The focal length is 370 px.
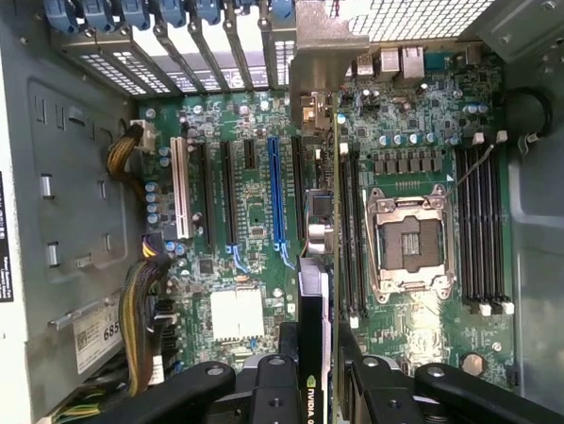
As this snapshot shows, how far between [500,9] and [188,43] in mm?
200

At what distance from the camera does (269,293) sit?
1.081 ft

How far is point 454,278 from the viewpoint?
326 mm

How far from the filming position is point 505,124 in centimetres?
32.3

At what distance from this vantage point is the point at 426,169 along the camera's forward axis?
1.044 feet

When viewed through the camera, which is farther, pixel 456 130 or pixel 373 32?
pixel 456 130

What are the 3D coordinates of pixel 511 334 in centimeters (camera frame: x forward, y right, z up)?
(32.7, 20.7, -11.1)

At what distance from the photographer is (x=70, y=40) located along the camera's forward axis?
8.61 inches

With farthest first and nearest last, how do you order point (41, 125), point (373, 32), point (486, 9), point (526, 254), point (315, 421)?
1. point (526, 254)
2. point (373, 32)
3. point (486, 9)
4. point (41, 125)
5. point (315, 421)

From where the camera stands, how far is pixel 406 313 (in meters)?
0.328

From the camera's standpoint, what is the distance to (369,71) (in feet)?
1.016

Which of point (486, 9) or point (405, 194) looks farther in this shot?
point (405, 194)

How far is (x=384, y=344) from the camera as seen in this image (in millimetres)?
330

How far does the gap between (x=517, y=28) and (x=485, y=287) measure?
20.6cm

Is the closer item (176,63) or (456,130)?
(176,63)

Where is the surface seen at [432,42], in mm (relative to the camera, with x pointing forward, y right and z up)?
(292, 119, 134)

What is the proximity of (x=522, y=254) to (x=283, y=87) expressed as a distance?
0.821ft

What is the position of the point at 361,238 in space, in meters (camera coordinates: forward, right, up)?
(0.325, 0.070, -0.023)

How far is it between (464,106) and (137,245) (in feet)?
1.009

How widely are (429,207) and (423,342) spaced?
121 millimetres

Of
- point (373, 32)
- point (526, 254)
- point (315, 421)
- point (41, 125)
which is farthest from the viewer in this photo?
point (526, 254)

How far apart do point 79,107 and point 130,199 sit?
3.40 inches

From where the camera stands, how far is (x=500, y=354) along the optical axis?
0.327 metres
